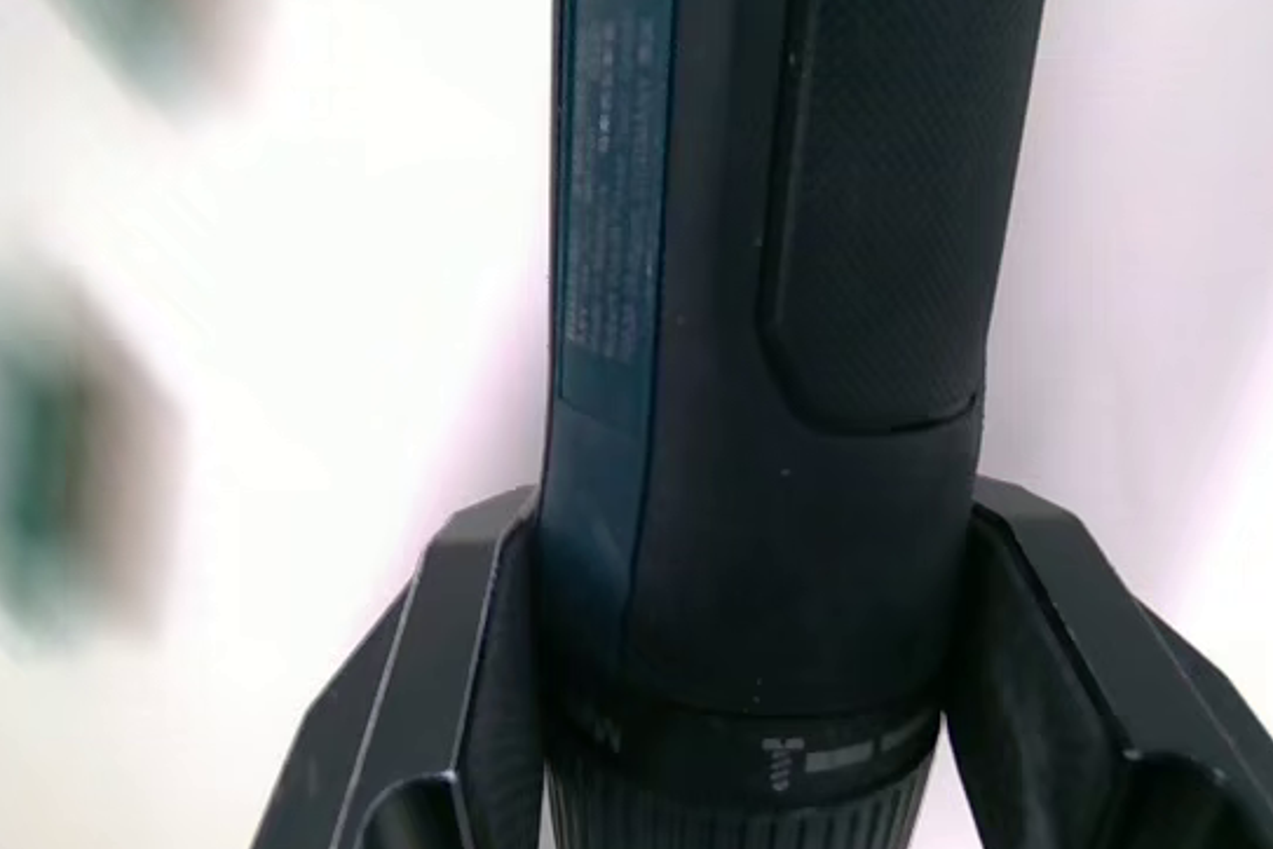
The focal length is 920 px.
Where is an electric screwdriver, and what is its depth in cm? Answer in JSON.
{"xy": [793, 76], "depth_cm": 5.9}
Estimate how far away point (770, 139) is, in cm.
6.0
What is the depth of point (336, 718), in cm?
6.3
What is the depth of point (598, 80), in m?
0.06
